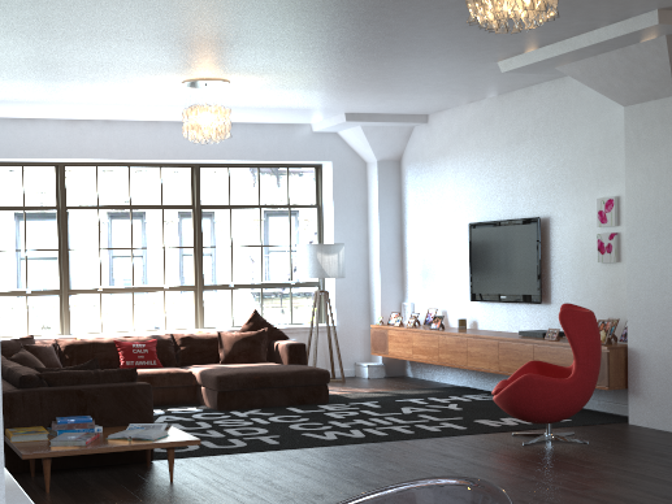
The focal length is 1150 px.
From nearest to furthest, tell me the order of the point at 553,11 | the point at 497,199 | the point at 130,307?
the point at 553,11, the point at 497,199, the point at 130,307

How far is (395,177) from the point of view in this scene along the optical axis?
44.9 feet

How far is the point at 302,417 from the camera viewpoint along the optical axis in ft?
33.0

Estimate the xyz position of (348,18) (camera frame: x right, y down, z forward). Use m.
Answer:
(0.08, -1.56, 7.84)

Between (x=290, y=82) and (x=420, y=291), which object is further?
(x=420, y=291)

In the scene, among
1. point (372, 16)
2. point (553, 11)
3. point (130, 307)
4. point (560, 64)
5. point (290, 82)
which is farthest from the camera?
point (130, 307)

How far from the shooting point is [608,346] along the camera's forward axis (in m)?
9.40

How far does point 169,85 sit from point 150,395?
11.5ft

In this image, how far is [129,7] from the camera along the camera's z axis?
23.8ft

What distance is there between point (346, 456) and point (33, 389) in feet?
7.22

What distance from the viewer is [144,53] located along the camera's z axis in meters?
8.85

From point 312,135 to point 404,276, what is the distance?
1974mm

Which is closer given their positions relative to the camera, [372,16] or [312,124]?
[372,16]

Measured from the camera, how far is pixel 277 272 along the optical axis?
13.8m

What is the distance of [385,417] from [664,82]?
3.56 metres

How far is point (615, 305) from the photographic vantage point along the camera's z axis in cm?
997

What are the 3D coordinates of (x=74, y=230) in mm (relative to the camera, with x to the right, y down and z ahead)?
(-2925, -240, 12809)

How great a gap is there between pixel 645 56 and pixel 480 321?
4.10m

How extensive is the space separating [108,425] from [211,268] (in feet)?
18.9

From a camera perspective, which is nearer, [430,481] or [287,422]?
[430,481]

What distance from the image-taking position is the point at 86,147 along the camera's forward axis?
12.5 metres

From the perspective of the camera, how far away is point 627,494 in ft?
21.5

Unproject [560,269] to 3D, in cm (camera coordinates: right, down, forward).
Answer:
(206, 17, 1071)
